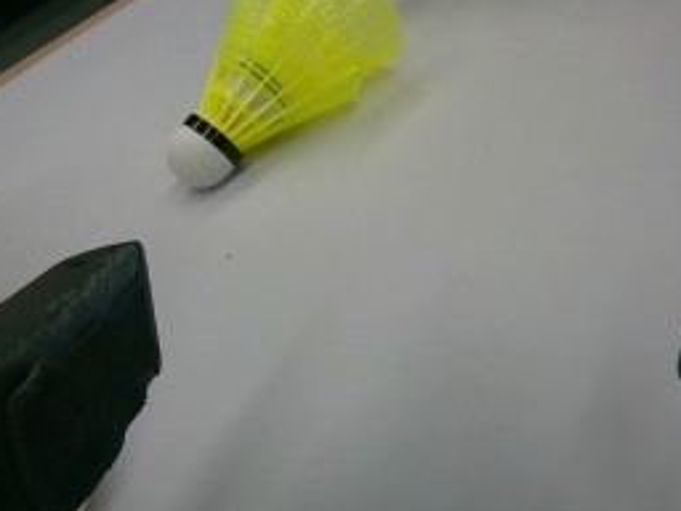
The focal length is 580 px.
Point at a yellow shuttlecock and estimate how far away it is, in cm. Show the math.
Position in the image: (312, 33)
Opposite edges: (232, 5), (305, 119)
Size in pixels = sqrt((305 - 232)^2 + (119 - 5)^2) = 135 px
True size ≈ 5.3 cm
Distance from the camera = focal length * true size / size in pixels = 580 * 5.3 / 135 = 22.8 cm
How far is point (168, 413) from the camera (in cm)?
16.5
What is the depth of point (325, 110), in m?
0.25
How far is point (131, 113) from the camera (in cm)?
31.2
